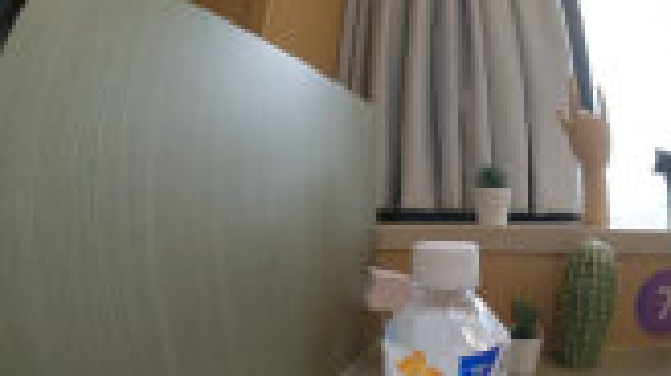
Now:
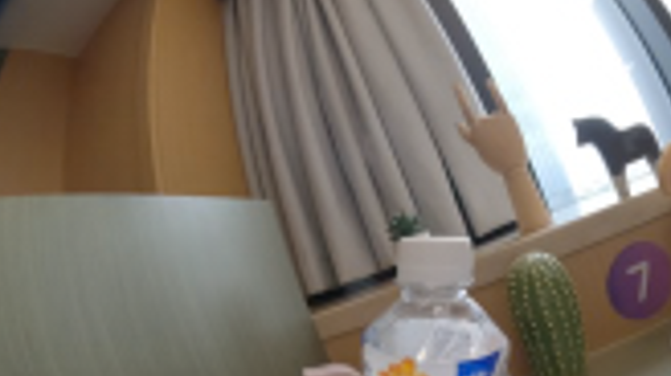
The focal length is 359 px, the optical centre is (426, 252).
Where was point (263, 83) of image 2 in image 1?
[386, 5]
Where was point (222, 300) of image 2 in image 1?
[322, 178]
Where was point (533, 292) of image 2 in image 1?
[589, 272]
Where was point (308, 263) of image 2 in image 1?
[378, 180]
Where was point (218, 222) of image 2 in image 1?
[338, 109]
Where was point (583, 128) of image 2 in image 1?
[662, 159]
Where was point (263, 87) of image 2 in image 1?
[385, 8]
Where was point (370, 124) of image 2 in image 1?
[476, 79]
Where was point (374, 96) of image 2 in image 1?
[487, 55]
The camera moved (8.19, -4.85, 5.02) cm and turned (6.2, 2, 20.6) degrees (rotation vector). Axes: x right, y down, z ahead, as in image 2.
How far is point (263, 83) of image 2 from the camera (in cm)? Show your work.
In image 1: (386, 5)
Lens distortion: too large to triangulate
Estimated depth ≈ 82.1 cm
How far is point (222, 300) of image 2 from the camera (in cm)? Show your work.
In image 1: (322, 178)
Lens distortion: too large to triangulate
Estimated depth ≈ 37.2 cm
